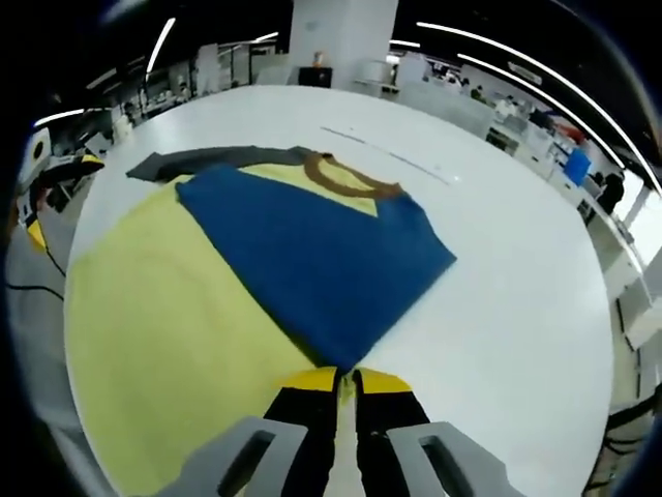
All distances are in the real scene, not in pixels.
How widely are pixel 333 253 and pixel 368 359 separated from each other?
0.290 ft

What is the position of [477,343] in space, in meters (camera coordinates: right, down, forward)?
(0.111, 0.063, 0.148)

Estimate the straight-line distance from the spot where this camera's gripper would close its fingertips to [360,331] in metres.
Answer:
0.020

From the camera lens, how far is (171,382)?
0.344 feet

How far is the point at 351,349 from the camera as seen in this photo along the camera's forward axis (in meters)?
0.136

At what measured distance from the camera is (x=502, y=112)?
273.8 centimetres

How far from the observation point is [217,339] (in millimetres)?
131

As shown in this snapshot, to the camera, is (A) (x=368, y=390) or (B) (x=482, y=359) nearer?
(A) (x=368, y=390)

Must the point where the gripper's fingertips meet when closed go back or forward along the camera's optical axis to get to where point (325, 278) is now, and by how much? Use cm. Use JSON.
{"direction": "forward", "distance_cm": 3.8}

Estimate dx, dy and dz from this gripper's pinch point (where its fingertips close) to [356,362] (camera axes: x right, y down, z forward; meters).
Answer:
(-0.002, 0.007, 0.004)

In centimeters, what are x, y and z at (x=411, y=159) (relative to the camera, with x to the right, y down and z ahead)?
(11.7, -17.9, 33.0)

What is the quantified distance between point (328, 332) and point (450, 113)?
40.90 inches

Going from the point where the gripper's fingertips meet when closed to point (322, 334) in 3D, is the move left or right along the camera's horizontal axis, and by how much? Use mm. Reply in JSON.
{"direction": "left", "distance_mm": 24}

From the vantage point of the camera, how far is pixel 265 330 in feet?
0.459

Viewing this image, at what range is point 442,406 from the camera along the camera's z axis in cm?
11.8

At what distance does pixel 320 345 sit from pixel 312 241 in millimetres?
88

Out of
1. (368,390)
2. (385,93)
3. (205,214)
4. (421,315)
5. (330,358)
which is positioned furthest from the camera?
(385,93)

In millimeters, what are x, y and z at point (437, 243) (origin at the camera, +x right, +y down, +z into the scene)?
(95, -22, 206)

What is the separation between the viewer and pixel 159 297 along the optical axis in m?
0.141

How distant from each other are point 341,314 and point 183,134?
65.2 centimetres

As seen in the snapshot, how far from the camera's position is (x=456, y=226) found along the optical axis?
0.234 m

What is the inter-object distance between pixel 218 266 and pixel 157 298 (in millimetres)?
67

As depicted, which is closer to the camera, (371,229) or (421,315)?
(421,315)

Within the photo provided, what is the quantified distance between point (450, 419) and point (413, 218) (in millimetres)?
192

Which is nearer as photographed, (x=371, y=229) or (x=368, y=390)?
(x=368, y=390)

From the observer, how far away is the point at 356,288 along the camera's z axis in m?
0.163

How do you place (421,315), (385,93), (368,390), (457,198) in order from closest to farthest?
(368,390) → (421,315) → (457,198) → (385,93)
